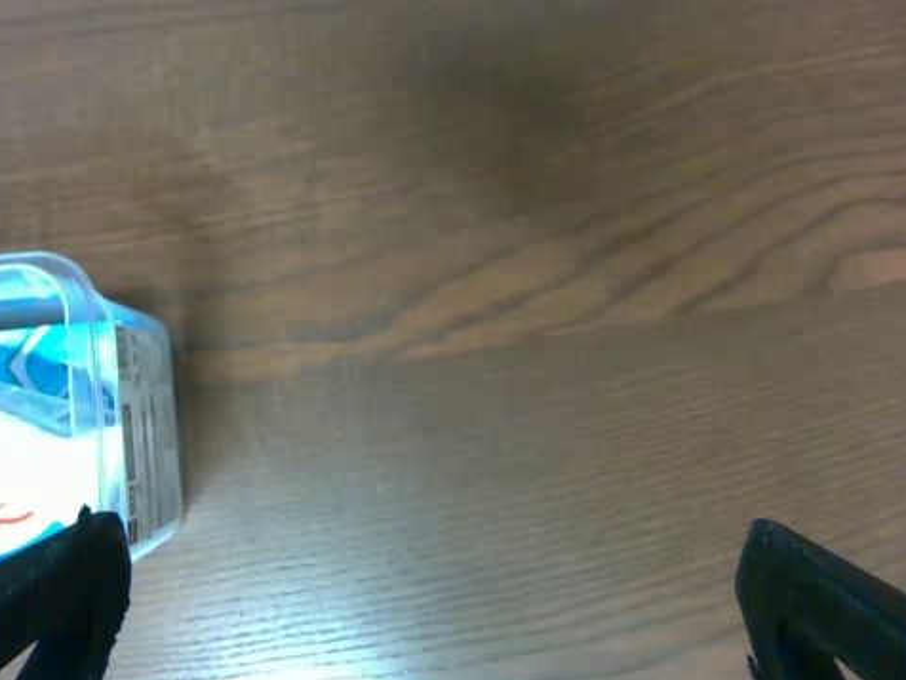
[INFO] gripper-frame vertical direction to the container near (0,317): down
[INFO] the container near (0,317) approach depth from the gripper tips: 0.177 meters
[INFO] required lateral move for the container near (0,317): left
